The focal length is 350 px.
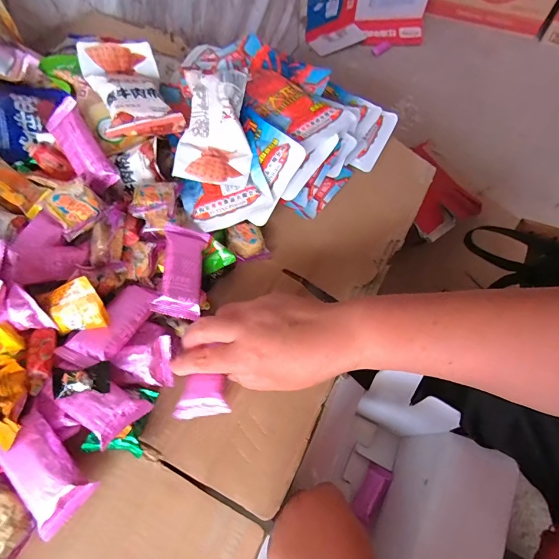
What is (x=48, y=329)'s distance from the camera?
0.299m

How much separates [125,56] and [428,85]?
1.332 meters

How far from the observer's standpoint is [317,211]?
1.458 ft

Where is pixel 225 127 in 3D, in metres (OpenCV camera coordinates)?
(-0.055, -0.156, 0.369)

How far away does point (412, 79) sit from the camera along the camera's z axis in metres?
1.348

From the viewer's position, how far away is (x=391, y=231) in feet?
1.517

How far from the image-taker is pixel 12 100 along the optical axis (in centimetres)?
39.1

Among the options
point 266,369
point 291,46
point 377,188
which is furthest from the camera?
point 291,46

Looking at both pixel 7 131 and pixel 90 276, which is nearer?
pixel 90 276

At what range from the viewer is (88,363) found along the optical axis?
29.0 centimetres

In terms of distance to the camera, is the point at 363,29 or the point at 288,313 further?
the point at 363,29

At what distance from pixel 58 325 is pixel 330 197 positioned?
329mm

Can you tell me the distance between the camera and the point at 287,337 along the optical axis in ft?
0.939

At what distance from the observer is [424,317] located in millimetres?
285

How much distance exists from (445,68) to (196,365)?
1.611 metres

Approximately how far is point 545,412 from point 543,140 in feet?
4.961

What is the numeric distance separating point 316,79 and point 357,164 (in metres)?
0.116

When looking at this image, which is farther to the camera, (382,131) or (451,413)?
(382,131)

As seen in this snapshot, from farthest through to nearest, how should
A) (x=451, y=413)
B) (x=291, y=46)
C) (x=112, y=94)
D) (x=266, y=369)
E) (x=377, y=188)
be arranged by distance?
(x=291, y=46), (x=377, y=188), (x=451, y=413), (x=112, y=94), (x=266, y=369)

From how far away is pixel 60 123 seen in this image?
1.200 ft

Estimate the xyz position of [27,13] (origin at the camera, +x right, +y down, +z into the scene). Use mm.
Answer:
(-373, -393, 542)

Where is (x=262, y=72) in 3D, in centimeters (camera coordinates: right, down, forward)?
(-2.1, -26.0, 45.0)

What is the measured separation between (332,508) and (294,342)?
0.157m
